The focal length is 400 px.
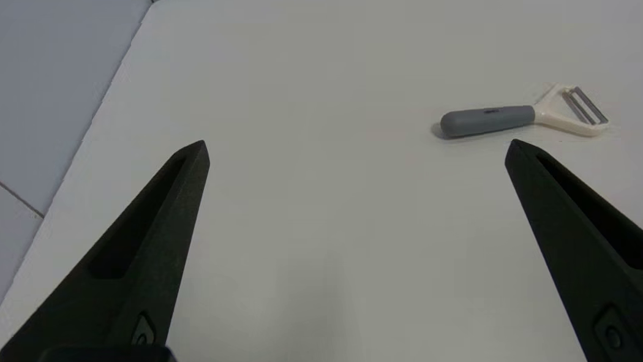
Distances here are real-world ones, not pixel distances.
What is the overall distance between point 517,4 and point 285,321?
473 mm

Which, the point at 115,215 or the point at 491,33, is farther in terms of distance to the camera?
the point at 491,33

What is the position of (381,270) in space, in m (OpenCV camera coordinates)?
(0.047, 0.069, 0.305)

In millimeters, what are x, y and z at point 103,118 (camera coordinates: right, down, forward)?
(-254, -73, 463)

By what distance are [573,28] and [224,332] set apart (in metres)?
0.492

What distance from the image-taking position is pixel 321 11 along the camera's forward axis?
53.9cm

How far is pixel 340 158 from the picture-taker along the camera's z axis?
377 mm

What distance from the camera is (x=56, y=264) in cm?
35.1

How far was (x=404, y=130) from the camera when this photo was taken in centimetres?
38.7

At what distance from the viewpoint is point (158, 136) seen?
43.2 cm

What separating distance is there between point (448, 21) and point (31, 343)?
52.1cm

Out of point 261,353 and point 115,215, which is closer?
point 261,353

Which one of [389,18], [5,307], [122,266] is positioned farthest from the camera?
[389,18]

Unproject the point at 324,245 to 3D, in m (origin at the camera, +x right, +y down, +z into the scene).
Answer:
(0.002, 0.053, 0.324)

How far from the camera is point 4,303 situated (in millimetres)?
336

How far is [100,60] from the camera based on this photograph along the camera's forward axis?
0.487 meters

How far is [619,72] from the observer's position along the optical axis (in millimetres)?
394

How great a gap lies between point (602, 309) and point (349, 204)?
0.883ft

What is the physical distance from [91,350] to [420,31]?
497mm

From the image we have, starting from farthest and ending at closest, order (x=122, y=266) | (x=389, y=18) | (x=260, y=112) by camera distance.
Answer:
1. (x=389, y=18)
2. (x=260, y=112)
3. (x=122, y=266)

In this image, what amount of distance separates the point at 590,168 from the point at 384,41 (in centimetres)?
26.6

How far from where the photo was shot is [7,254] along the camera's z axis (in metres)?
0.346

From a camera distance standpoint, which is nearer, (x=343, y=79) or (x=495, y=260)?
(x=495, y=260)
